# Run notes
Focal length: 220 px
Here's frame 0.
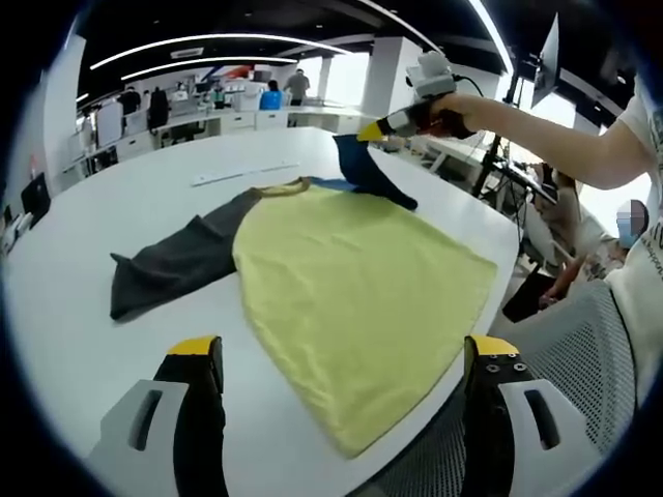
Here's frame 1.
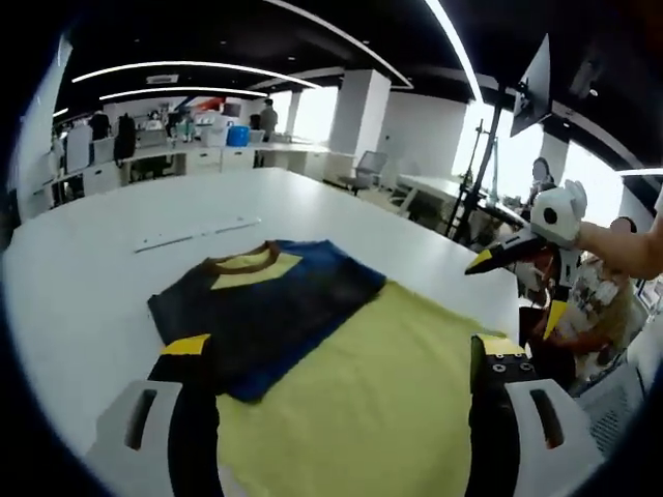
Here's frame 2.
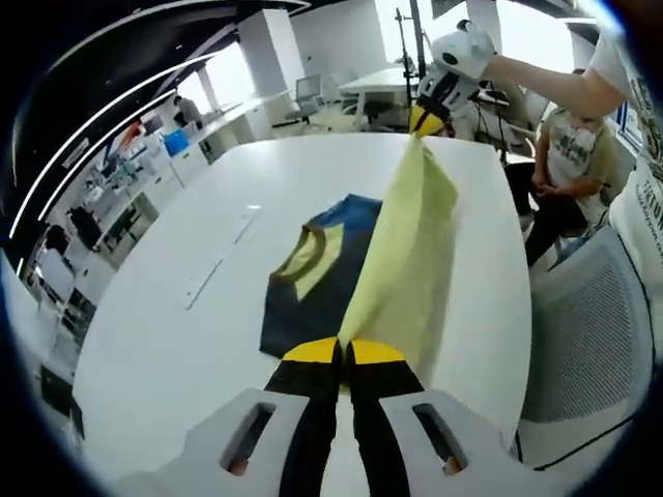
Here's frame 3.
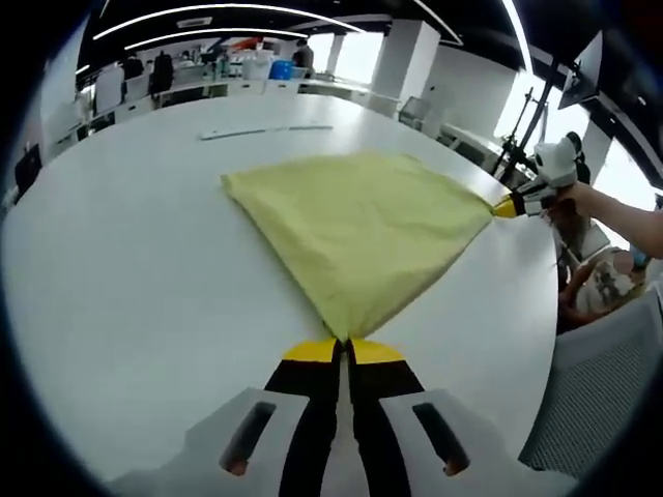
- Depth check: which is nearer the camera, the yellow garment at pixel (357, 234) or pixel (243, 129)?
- The yellow garment at pixel (357, 234)
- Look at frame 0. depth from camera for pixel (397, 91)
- 330.4 centimeters
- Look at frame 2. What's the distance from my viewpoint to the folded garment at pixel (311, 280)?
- 33.7 centimeters
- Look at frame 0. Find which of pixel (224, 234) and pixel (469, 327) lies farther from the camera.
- Pixel (224, 234)
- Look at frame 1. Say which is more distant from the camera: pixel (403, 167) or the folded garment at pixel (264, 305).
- Pixel (403, 167)
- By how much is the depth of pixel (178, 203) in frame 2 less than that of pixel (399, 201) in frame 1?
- 181.1 centimeters
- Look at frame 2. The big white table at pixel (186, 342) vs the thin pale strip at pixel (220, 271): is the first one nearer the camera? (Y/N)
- Y
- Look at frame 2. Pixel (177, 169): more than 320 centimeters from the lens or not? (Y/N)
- N
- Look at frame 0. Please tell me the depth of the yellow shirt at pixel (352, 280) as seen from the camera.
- 26.4 centimeters
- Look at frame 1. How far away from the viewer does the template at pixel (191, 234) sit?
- 36.1 centimeters
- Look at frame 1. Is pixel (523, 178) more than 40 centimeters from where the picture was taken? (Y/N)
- Y
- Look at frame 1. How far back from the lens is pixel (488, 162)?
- 68.6 centimeters
